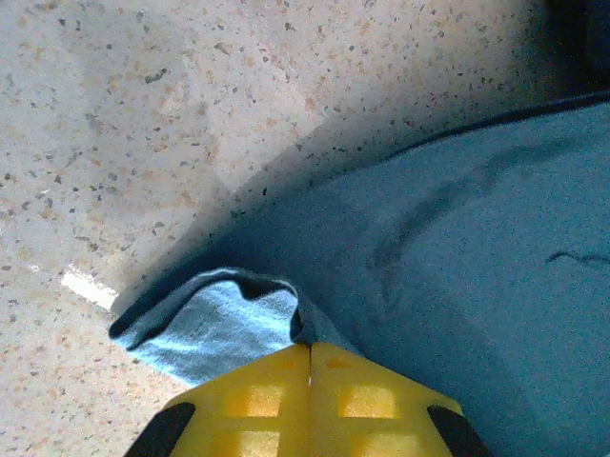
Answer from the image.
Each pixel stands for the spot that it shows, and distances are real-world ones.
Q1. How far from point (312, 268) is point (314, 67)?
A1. about 89 millimetres

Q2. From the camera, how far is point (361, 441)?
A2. about 58 millimetres

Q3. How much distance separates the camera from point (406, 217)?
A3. about 187 millimetres

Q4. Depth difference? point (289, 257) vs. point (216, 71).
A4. about 41 millimetres

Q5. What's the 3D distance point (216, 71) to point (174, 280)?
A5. about 83 millimetres

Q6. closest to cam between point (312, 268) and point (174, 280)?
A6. point (174, 280)

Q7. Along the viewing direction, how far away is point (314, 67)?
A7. about 143 millimetres

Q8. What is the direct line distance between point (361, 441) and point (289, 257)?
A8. about 117 millimetres

